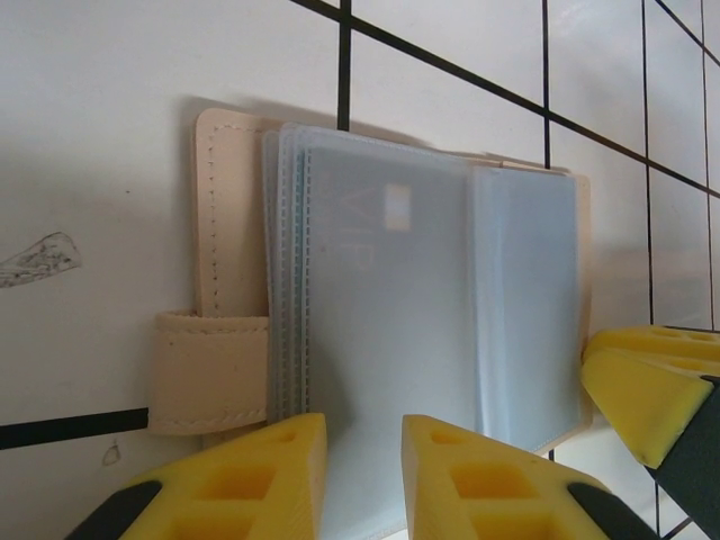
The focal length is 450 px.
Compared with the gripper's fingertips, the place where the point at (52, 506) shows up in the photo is lower.
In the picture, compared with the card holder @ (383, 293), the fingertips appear lower.
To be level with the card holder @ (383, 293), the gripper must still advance 2.6 centimetres.
